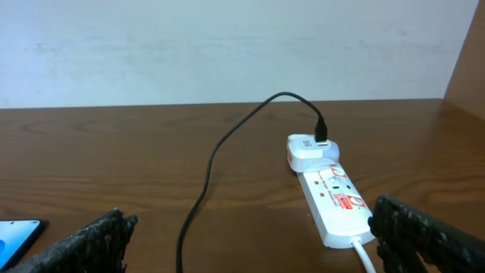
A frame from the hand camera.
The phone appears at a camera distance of 11.3 inches.
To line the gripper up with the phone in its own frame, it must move 6.0 inches down.
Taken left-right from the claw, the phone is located 10.2 inches to the left.
